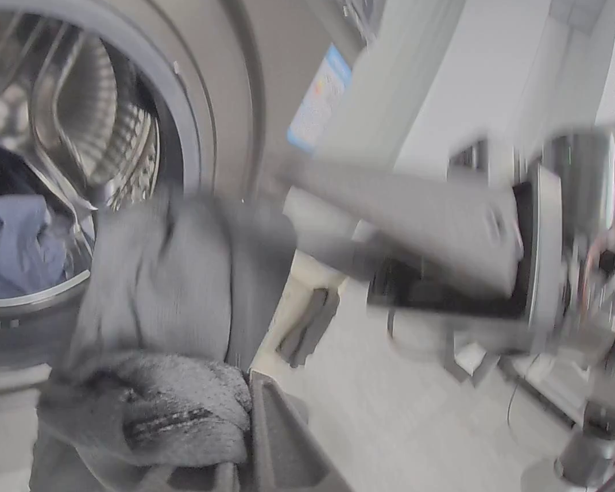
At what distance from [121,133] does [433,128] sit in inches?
95.89

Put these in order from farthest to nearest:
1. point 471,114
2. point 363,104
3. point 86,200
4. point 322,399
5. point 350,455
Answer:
point 471,114 > point 363,104 > point 322,399 > point 350,455 > point 86,200

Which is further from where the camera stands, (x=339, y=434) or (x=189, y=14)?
(x=339, y=434)

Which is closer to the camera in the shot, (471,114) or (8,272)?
(8,272)

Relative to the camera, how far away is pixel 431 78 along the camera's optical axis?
2.177m

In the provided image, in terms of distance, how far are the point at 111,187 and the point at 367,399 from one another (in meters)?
1.075

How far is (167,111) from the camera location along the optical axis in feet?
0.648

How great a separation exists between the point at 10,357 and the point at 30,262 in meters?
0.145

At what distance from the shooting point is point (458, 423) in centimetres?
124.1

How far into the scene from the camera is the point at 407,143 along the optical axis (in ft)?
7.878

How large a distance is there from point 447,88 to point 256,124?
259.4 centimetres

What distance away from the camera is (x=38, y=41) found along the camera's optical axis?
9.23 inches

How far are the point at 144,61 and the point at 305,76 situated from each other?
0.174 meters

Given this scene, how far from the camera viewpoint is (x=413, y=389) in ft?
4.327

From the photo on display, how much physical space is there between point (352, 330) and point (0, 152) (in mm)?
1533

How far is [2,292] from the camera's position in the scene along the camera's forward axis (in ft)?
0.790

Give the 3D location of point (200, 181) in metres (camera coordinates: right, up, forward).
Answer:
(-0.100, 0.061, 0.264)

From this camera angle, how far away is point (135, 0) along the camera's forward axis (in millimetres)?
130

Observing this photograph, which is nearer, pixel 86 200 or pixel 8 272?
pixel 8 272

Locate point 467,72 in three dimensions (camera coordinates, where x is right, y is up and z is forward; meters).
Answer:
(1.401, 1.377, 2.164)

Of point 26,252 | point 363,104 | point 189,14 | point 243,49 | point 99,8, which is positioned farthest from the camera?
point 363,104

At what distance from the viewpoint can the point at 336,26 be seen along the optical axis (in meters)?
0.272

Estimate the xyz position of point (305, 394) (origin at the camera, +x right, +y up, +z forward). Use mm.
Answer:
(7, -464, 903)
